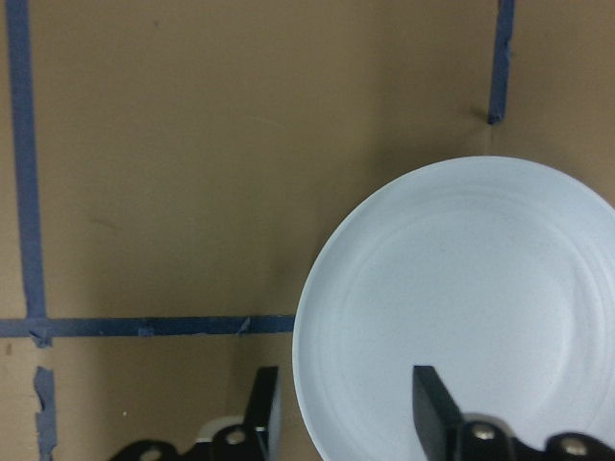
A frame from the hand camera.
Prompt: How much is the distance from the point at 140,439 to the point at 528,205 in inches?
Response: 10.0 inches

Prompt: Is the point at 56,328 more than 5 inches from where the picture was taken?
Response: yes

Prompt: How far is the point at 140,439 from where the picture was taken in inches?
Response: 9.6 inches

